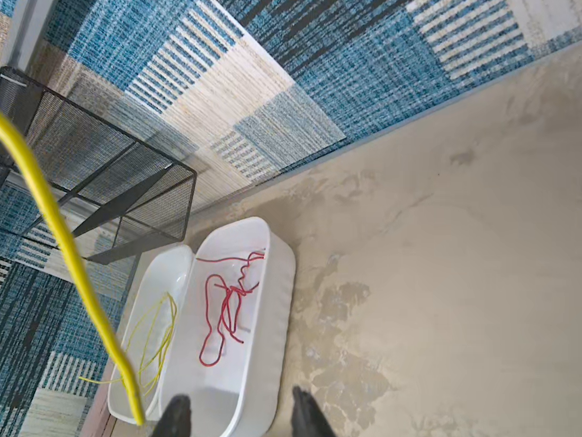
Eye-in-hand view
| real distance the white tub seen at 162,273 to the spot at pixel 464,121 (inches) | 20 |
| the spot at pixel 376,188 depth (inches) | 17 |
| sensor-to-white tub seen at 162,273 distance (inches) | 24 |
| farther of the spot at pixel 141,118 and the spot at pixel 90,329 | spot at pixel 90,329 |
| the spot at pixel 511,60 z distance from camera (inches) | 16 |
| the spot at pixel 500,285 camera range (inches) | 12 |
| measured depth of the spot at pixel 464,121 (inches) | 15 |
